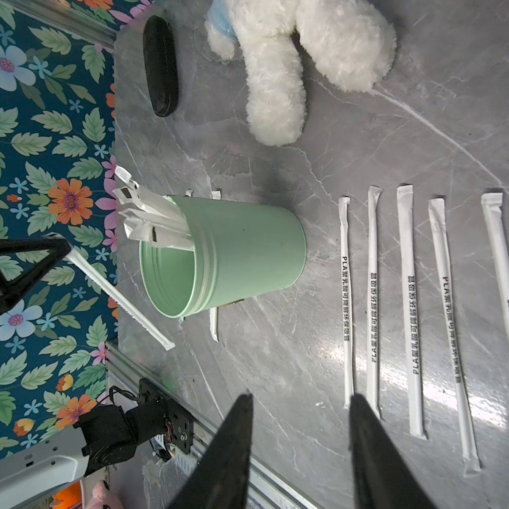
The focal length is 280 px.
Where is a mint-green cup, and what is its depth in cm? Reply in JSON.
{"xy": [245, 260], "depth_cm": 28.1}
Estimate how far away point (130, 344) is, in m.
0.698
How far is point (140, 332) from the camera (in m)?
0.662
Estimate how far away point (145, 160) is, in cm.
60.3
